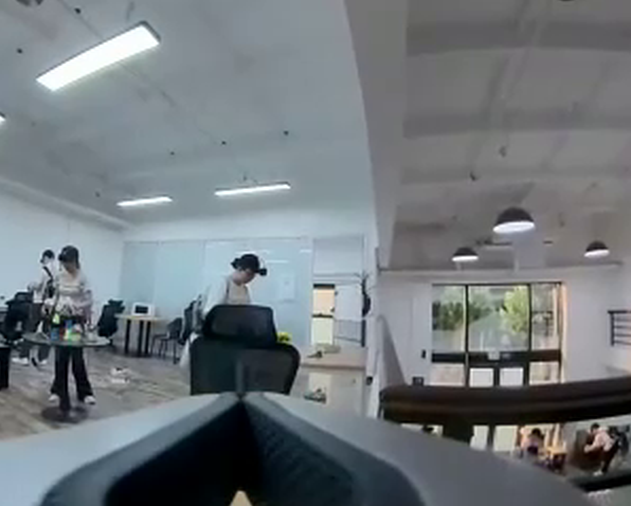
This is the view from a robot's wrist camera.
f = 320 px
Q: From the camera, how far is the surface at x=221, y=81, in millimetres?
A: Roughly 3370 millimetres.
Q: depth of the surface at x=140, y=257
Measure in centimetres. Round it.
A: Roughly 591 centimetres.
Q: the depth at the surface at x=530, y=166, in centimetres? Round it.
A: Roughly 475 centimetres.
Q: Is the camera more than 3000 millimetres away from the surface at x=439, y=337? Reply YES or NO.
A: YES.
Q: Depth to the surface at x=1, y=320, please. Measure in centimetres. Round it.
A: Roughly 344 centimetres.
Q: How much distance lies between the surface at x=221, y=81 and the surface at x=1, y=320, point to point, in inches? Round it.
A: Roughly 196 inches.
